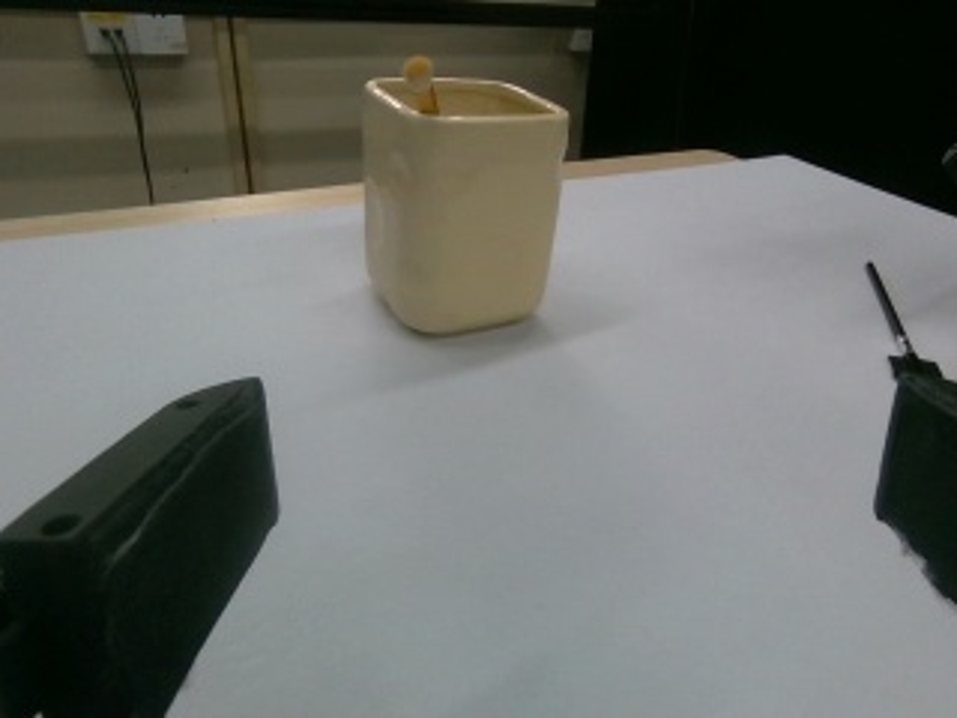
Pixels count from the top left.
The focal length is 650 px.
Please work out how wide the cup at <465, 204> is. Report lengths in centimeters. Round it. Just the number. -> 10
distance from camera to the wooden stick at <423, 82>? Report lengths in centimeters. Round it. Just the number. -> 26
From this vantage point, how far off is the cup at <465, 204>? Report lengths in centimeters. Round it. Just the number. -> 29
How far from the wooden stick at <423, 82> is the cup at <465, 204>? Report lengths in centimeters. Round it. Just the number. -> 6
